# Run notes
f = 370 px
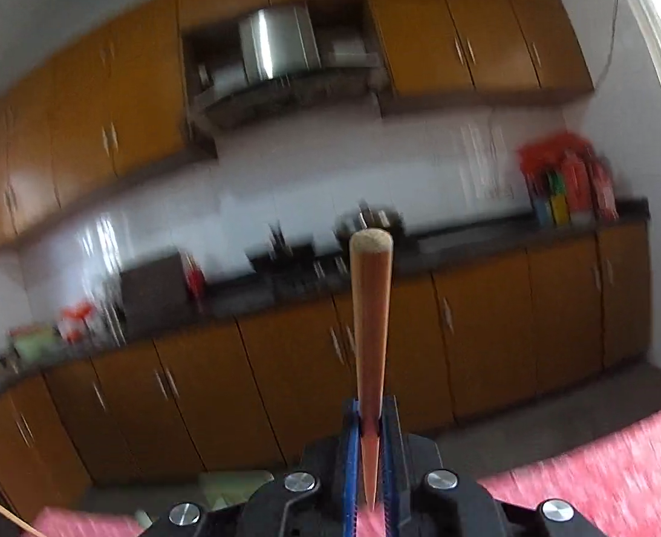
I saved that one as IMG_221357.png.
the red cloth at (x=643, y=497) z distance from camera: 24 centimeters
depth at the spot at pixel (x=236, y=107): 152 centimeters
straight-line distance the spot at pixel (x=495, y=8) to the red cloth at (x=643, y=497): 204 centimeters
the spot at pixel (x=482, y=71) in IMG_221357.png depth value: 147 centimeters
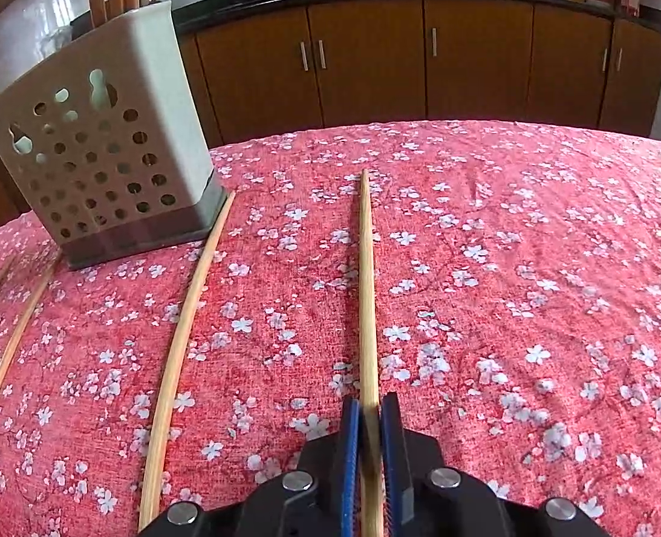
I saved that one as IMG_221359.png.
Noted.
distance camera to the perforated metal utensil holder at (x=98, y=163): 18 centimeters
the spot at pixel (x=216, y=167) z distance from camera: 29 centimeters
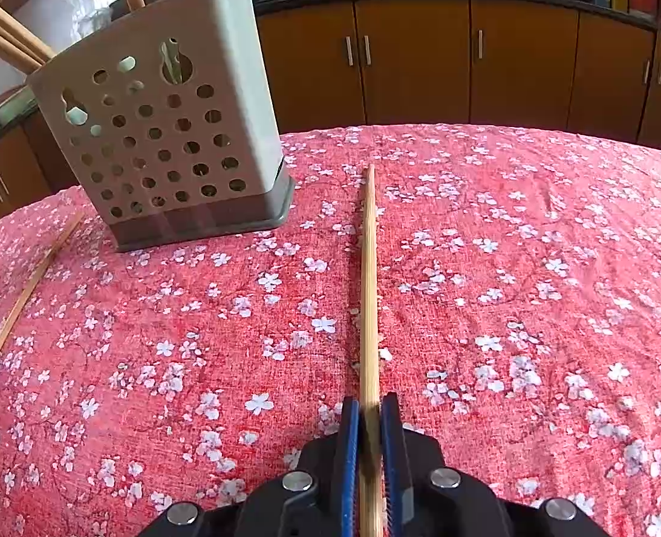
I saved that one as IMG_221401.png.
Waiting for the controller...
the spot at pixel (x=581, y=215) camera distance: 19 centimeters
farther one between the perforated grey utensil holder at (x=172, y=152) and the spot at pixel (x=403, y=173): the spot at pixel (x=403, y=173)
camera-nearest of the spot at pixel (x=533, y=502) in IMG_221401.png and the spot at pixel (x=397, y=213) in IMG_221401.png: the spot at pixel (x=533, y=502) in IMG_221401.png
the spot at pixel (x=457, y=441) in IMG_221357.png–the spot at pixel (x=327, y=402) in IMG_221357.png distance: 58 centimeters
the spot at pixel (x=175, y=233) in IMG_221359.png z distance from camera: 22 centimeters
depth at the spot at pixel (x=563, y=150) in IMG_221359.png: 26 centimeters
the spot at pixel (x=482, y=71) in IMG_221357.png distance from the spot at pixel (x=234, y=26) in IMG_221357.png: 122 centimeters
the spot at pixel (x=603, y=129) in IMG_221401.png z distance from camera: 116 centimeters
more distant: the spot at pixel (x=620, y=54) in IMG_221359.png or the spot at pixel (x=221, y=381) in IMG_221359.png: the spot at pixel (x=620, y=54) in IMG_221359.png
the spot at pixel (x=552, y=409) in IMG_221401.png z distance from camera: 11 centimeters
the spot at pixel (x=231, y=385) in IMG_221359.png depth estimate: 14 centimeters
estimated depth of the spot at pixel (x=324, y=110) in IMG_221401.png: 126 centimeters
